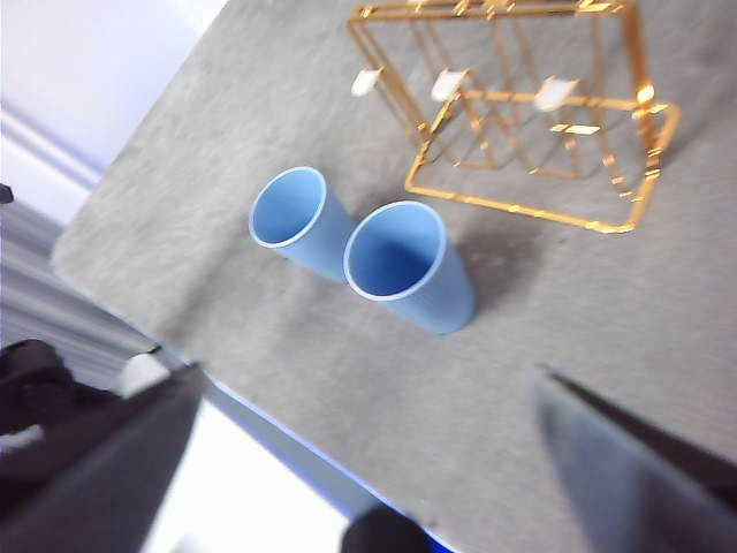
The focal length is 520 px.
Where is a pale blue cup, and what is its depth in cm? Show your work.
Location: (403, 264)
Endpoints: (375, 210), (434, 332)
Apparent span = √((434 - 375)² + (332 - 210)²) = 136 px
Physical span ≈ 11.3 cm
Depth = focal length · physical span / apparent span = 520 · 11.3 / 136 = 43.2 cm
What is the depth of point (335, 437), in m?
0.46
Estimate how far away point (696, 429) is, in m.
0.34
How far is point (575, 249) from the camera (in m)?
0.43
